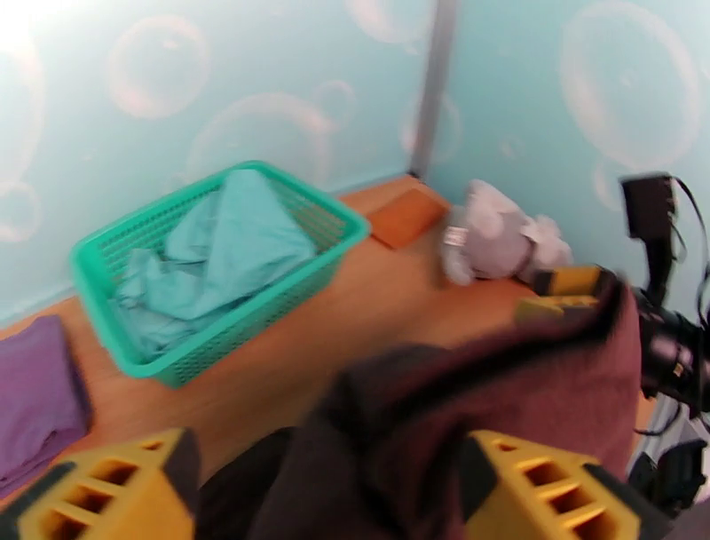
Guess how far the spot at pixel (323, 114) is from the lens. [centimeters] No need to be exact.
Around 63 centimeters
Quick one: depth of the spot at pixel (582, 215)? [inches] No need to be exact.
Around 22 inches
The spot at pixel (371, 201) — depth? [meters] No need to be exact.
Around 0.71 meters
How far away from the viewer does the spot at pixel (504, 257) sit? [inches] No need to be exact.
Around 20 inches
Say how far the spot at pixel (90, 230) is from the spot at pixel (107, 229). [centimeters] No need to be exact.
Around 9 centimeters
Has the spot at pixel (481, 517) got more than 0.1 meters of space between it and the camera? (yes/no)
No
